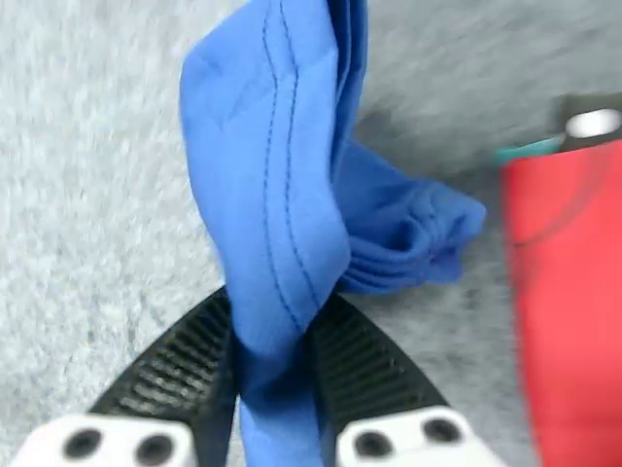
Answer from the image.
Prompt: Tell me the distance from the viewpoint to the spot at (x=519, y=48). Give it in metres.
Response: 0.230 m

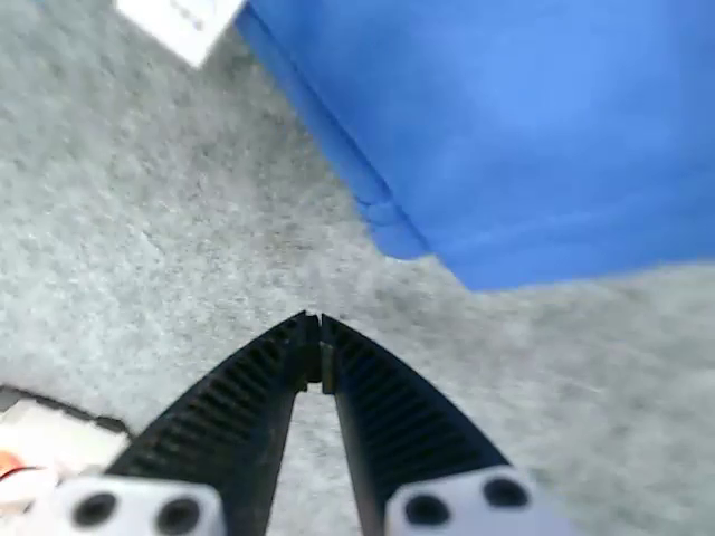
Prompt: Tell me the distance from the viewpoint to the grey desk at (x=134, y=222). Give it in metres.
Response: 0.147 m

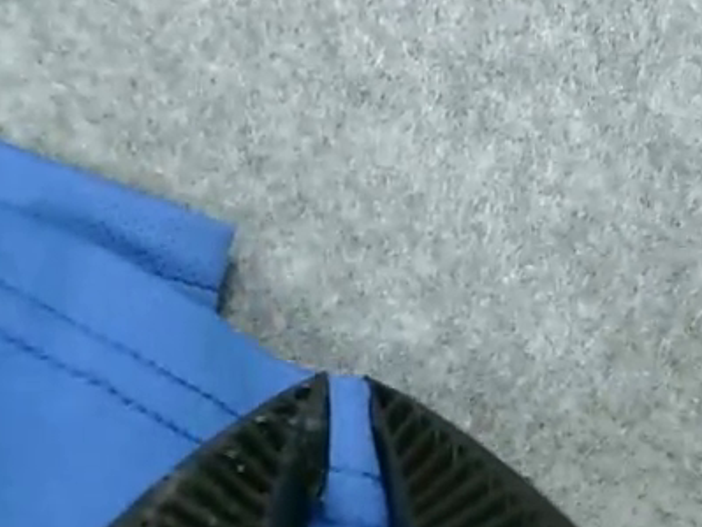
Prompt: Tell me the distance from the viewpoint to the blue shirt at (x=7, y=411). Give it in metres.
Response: 0.130 m

